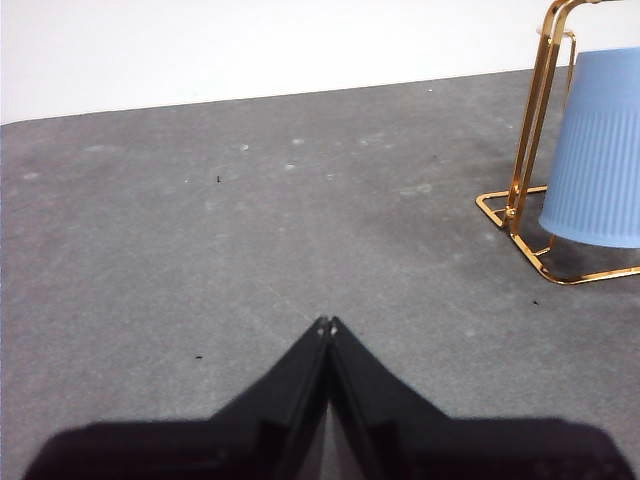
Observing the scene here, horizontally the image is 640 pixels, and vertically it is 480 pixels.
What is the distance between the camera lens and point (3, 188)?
1.573 ft

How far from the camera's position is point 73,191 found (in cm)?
46.4

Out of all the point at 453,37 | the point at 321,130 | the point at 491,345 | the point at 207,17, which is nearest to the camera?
the point at 491,345

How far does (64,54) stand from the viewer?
0.623 m

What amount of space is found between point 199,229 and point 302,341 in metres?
0.303

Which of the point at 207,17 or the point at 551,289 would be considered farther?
the point at 207,17

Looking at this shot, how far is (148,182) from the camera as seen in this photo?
47.3 cm

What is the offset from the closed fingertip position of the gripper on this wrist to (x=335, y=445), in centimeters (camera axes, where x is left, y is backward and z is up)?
(-0.4, -9.2, -7.4)

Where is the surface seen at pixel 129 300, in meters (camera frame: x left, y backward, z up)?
(0.140, -0.323, -0.043)

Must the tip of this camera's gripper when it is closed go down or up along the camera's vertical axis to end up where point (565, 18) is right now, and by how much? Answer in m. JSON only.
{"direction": "up", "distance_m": 0.163}

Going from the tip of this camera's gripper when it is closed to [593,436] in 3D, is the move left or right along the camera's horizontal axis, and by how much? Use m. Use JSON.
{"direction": "right", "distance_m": 0.032}

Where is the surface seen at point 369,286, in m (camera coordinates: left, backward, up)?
(-0.030, -0.323, -0.033)

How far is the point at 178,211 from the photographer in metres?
0.421

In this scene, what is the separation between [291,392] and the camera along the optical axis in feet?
0.287

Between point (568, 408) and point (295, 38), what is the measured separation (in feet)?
1.956

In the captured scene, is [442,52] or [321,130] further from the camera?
[442,52]

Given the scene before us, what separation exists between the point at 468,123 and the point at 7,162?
55.4 centimetres

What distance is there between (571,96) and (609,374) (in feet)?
0.533

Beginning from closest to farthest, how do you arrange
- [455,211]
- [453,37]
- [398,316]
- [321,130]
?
[398,316] → [455,211] → [321,130] → [453,37]

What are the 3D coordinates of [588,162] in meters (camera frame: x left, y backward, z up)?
(-0.151, -0.265, 0.045)

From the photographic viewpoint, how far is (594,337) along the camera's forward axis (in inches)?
10.81

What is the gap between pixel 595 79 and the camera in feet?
0.834

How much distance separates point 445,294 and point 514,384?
7.8 centimetres

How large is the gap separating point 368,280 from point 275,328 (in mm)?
77

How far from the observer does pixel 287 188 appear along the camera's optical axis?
448 millimetres

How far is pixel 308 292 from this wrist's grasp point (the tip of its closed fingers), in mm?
189

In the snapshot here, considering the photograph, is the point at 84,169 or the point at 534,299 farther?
the point at 84,169
